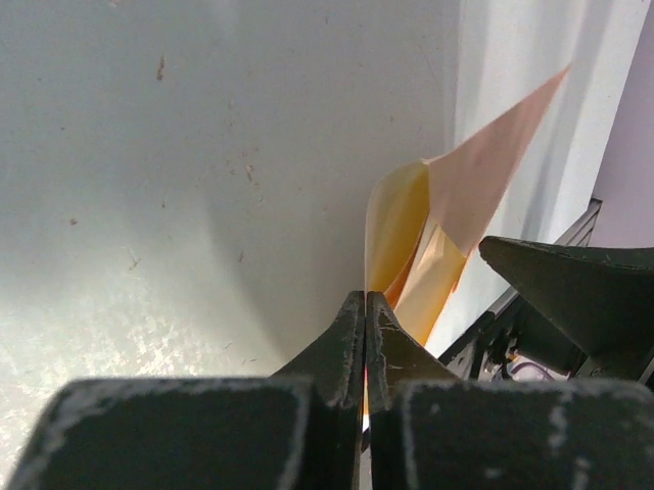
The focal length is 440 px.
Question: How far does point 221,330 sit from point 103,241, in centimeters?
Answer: The 3D distance between point 103,241 and point 221,330 comes to 5.4 centimeters.

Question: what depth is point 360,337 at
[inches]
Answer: The estimated depth of point 360,337 from the camera is 4.1 inches.

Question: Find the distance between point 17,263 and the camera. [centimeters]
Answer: The estimated depth of point 17,263 from the camera is 10.4 centimeters.

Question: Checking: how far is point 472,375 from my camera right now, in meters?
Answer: Point 472,375 is at a depth of 0.388 meters.

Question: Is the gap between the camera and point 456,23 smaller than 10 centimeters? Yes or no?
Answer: No.

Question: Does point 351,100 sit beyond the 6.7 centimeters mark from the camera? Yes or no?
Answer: Yes.

